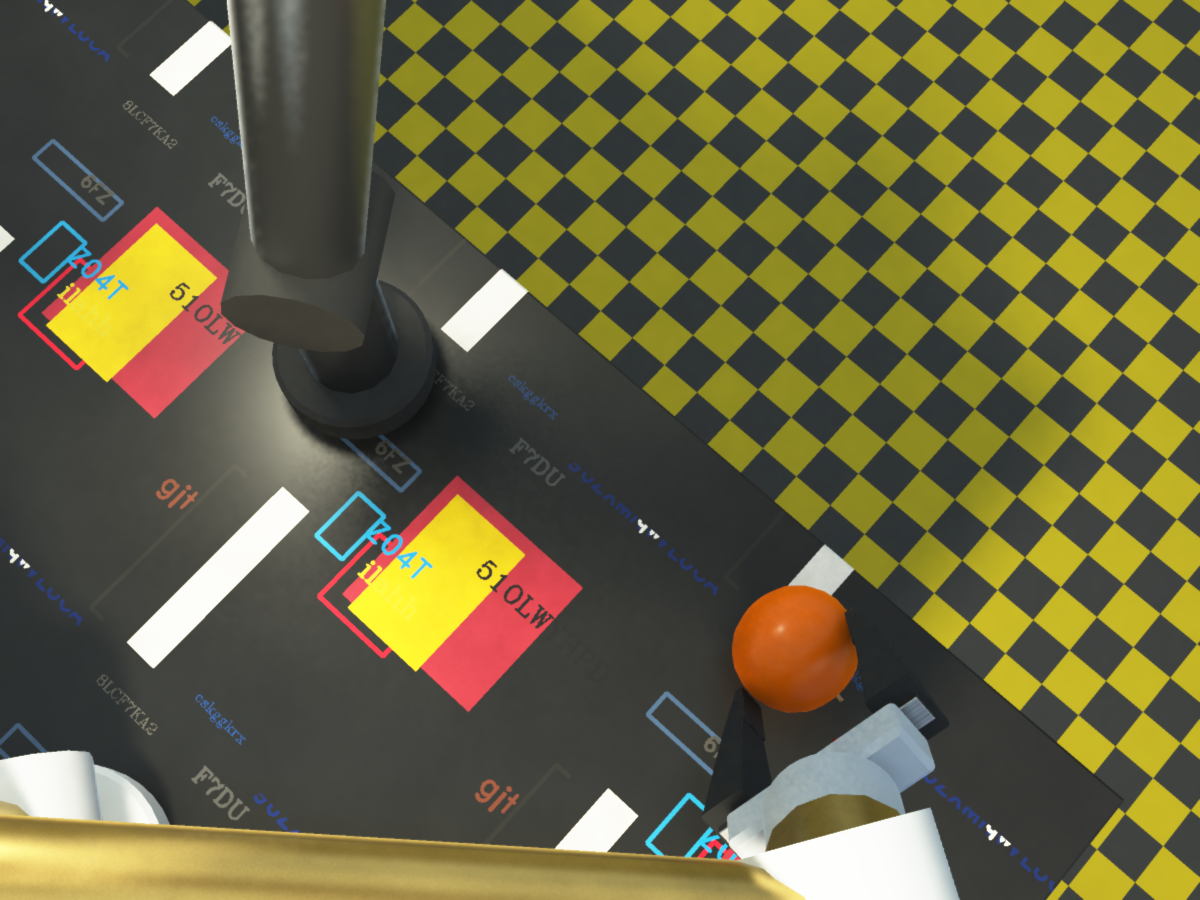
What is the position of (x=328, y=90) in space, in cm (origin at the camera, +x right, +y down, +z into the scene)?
(-11.2, -14.8, 62.5)

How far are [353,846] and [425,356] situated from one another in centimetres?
49.5

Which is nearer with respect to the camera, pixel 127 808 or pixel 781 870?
pixel 781 870

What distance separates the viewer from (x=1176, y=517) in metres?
1.857

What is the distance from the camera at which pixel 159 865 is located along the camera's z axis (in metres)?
0.536

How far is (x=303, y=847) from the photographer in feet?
1.854

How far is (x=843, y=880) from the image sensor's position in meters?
0.617

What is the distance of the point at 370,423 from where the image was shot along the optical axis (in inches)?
39.75

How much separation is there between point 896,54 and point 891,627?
1239 mm

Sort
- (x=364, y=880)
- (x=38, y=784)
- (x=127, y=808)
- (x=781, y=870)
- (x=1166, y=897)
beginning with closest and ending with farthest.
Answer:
(x=364, y=880) → (x=781, y=870) → (x=38, y=784) → (x=127, y=808) → (x=1166, y=897)

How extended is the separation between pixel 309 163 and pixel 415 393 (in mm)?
341

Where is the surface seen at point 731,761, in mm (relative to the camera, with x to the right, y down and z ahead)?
(73, 172, 839)

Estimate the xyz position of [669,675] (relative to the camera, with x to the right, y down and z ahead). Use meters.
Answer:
(0.045, 0.147, 0.994)

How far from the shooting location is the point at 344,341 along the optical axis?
87.1 cm

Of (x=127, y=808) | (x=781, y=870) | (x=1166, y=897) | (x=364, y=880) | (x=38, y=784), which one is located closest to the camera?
(x=364, y=880)

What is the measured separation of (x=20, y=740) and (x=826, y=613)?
0.523 meters

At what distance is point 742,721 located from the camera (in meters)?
0.878

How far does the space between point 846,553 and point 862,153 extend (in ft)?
1.770

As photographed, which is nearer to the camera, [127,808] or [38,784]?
[38,784]

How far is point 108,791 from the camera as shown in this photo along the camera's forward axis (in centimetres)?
93.7

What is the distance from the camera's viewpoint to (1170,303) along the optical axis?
1938 millimetres

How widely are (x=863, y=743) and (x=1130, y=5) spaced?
1.617 metres

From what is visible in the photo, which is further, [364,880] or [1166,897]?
[1166,897]
